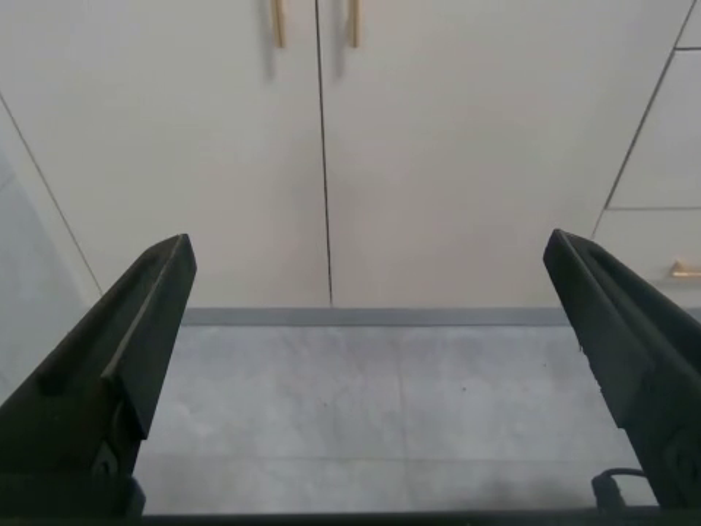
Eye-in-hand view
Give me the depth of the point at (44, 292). I'd say 70.1 centimeters.
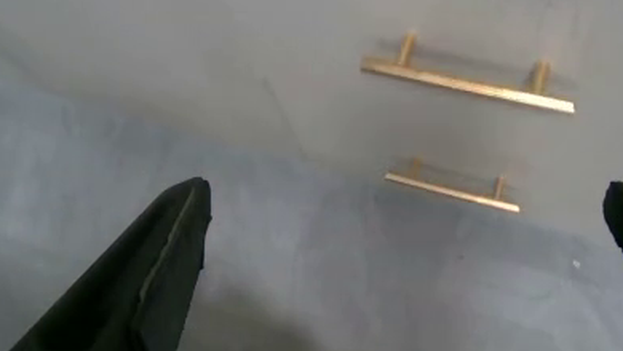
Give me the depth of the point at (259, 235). I'd say 79.2 centimeters.
